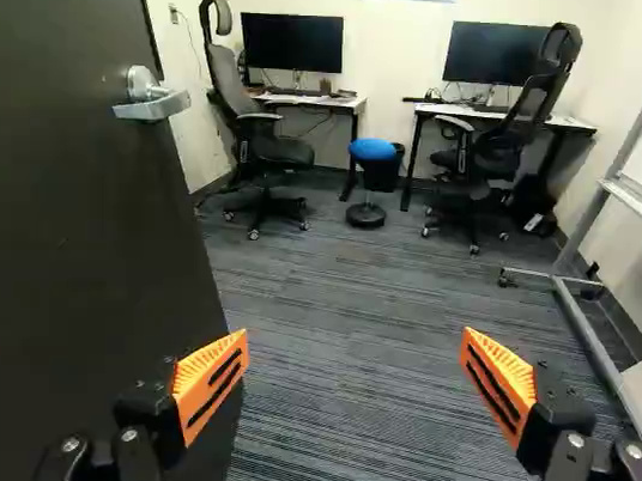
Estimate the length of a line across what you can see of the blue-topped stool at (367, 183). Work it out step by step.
Actual size ≈ 61.7 cm
Endpoints: (357, 227), (379, 138)
Apparent size = √((379 − 357)² + (227 − 138)²) = 92 px
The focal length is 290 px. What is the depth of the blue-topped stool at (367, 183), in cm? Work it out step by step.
Depth = focal length × actual size ÷ apparent size = 290 × 61.7 ÷ 92 = 194.5 cm
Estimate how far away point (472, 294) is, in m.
1.631
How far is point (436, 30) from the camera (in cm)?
214.2
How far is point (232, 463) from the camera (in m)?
0.915
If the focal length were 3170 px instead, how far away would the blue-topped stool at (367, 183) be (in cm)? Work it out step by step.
Depth = focal length × actual size ÷ apparent size = 3170 × 61.7 ÷ 92 = 2126.0 cm
